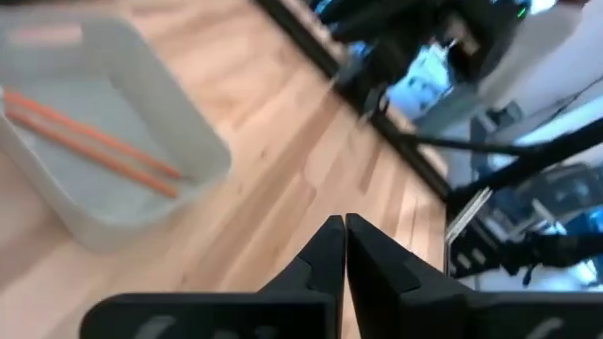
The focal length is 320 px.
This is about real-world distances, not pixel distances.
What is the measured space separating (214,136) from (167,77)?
78mm

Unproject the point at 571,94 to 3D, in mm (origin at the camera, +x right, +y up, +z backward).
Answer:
(3021, 839, -3493)

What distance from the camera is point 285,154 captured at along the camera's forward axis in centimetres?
51.0

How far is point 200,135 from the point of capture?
343 mm

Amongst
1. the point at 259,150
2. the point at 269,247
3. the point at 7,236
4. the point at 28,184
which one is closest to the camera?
the point at 7,236

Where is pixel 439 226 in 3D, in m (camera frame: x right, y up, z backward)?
(0.315, -0.130, -0.725)

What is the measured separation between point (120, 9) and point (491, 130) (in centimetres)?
472.5

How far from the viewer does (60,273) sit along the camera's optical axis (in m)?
0.26

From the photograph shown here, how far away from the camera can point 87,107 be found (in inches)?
13.57

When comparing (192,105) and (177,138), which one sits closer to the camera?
(192,105)

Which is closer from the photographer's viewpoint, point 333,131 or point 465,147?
point 333,131

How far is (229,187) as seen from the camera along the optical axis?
412mm

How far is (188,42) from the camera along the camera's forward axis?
0.50m

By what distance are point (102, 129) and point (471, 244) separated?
827 millimetres

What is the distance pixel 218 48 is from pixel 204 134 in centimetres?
25.4

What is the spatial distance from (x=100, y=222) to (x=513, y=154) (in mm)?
736

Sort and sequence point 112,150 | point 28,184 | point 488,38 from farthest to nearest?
1. point 112,150
2. point 28,184
3. point 488,38

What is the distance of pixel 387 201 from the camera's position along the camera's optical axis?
0.64 metres

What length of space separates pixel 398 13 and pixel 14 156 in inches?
13.22

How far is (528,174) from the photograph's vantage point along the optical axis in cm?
67.2

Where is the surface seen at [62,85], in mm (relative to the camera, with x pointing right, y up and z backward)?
(-245, 86, -338)

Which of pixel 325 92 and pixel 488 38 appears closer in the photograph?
pixel 488 38

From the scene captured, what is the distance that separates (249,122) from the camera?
493 millimetres
